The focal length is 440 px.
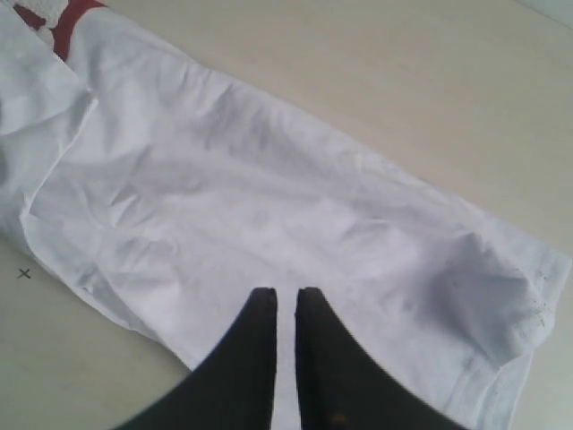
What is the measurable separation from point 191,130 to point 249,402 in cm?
27.1

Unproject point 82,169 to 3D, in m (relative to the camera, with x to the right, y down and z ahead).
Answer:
(-0.141, -0.019, 0.309)

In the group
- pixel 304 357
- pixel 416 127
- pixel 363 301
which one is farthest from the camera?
pixel 416 127

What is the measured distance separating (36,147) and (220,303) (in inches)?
6.59

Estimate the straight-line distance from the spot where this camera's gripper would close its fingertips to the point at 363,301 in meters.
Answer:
0.20

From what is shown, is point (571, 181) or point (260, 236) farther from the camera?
point (571, 181)

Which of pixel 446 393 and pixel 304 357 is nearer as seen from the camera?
pixel 304 357

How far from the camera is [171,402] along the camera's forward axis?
0.07m

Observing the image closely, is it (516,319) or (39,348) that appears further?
(39,348)

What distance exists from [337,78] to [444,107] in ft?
0.30

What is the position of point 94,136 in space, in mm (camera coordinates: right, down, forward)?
(-136, -43, 316)

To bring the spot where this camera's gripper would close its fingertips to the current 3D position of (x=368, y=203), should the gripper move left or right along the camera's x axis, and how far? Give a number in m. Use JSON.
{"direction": "right", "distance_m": 0.059}

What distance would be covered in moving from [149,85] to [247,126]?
0.08m

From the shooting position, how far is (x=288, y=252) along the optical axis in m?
0.30

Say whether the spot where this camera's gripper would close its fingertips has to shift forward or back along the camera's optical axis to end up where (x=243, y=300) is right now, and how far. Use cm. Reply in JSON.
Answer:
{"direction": "forward", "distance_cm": 17.3}

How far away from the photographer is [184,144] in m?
0.32

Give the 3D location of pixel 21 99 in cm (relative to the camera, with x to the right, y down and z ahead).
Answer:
(-18.0, -6.6, 30.4)

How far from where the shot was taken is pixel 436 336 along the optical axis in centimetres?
30.1

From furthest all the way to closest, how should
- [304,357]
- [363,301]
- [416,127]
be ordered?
[416,127] > [363,301] > [304,357]

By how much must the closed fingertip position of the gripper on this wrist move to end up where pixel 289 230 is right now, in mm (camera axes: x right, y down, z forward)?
(4, -9, 184)

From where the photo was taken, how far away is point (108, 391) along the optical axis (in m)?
0.32

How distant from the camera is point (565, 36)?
378 millimetres

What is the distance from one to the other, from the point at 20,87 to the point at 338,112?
230mm

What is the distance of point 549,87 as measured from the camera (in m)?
0.37

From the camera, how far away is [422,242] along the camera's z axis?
301 mm

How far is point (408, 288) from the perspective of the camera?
0.30 meters

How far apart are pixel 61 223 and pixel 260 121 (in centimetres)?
15.2
